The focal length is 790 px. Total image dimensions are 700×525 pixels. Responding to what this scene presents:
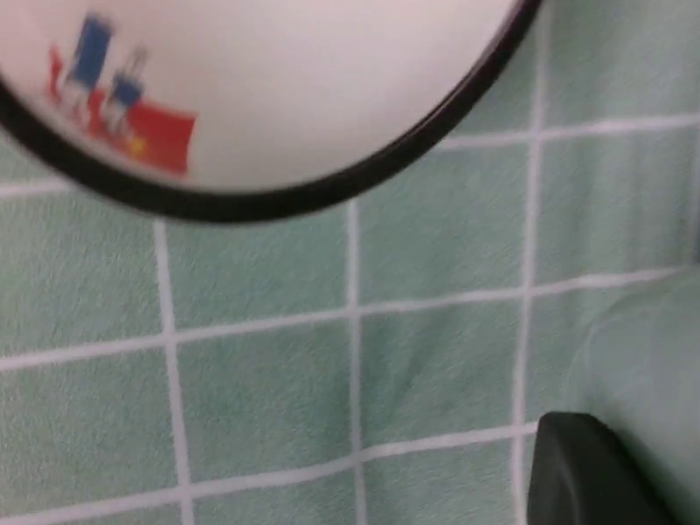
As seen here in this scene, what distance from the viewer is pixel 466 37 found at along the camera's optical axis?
14.5 centimetres

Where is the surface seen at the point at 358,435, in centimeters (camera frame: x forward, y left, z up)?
(21.9, -0.2, -4.8)

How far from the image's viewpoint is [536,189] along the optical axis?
0.701 feet

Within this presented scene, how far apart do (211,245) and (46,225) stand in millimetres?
40

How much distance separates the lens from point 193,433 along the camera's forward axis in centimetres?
20.7

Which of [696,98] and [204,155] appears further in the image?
[696,98]

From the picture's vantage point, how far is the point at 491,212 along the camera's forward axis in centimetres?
21.2

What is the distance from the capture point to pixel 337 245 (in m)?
0.20

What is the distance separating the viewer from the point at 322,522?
0.731 ft

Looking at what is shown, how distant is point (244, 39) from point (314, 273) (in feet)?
0.22

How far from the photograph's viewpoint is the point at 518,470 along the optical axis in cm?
23.5

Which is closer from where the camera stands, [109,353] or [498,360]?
[109,353]

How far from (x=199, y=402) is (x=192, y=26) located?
0.10m

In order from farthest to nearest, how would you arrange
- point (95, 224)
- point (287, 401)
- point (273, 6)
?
point (287, 401), point (95, 224), point (273, 6)

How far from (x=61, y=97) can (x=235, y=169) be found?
0.03 meters

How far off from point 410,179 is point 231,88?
6.2 cm

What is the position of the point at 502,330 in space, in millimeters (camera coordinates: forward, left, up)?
(222, -42, -19)

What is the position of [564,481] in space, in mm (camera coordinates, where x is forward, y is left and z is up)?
(102, -27, -28)

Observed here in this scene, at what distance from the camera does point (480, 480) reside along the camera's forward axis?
23.2 cm

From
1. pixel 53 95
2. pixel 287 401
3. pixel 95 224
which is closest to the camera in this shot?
pixel 53 95

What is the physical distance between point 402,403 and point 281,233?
2.37 inches

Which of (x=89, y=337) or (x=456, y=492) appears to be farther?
(x=456, y=492)

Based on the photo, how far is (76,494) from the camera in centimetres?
20.3
